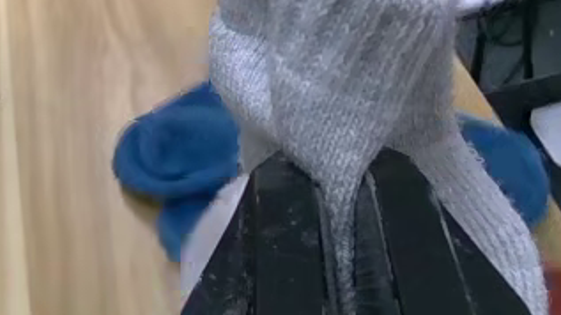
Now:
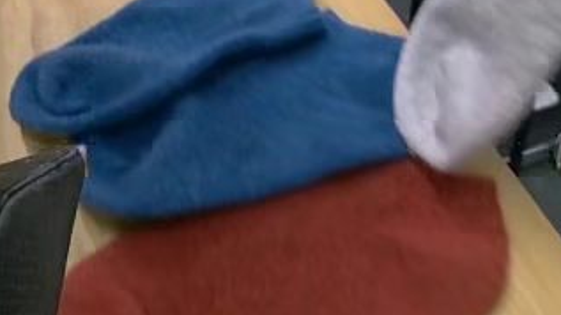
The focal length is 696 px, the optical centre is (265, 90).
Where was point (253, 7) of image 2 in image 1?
hidden
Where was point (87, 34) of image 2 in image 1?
[186, 97]
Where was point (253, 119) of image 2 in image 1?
hidden
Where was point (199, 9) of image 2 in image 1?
hidden
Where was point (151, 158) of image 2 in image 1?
hidden
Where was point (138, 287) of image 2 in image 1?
out of view
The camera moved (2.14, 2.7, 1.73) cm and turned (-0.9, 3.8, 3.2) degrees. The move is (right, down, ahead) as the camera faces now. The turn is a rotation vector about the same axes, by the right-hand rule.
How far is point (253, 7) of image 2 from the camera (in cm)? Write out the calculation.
In image 1: hidden, so can't triangulate
Depth by eye ≈ 33.2 cm
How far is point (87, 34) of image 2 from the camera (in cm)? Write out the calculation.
In image 1: (186, 97)
Lens distortion: small
Corrected for the turn = (186, 97) rotated by (0.9, -3.8, -3.2) degrees = (139, 92)
Parallax in y = 92 - 34 = 58 px
Pixels from centre = 92 - 90 = 2 px
Depth = (focal length · move down - pixels from centre · move ahead) / parallax = (696 · 2.7 - 2 · 1.73) / 58 = (1879.2 - 3.46) / 58 = 1875.74 / 58 = 32.3 cm
